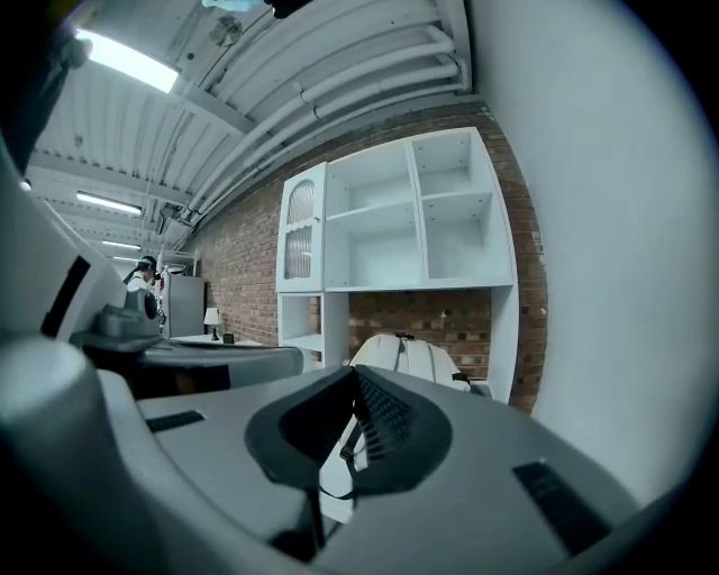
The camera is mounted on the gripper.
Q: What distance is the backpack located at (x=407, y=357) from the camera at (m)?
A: 0.498 m.
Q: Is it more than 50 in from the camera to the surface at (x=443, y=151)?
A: No.
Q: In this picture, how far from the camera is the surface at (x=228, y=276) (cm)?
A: 169.6 cm.
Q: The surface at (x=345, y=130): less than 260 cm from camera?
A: Yes.
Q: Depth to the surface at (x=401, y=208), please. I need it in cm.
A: 61.9 cm.
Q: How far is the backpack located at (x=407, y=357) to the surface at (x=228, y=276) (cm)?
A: 206.0 cm.
